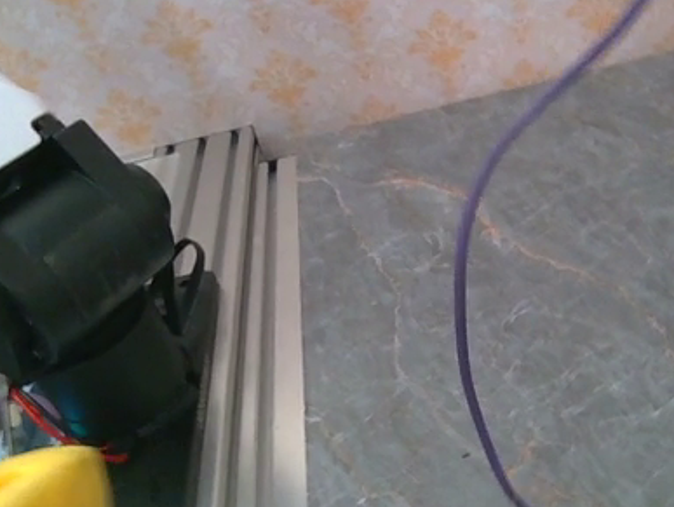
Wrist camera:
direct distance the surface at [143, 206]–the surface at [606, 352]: 0.219 meters
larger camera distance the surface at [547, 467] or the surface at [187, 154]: The surface at [187, 154]
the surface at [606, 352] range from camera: 0.316 meters
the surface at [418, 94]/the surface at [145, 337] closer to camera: The surface at [145, 337]
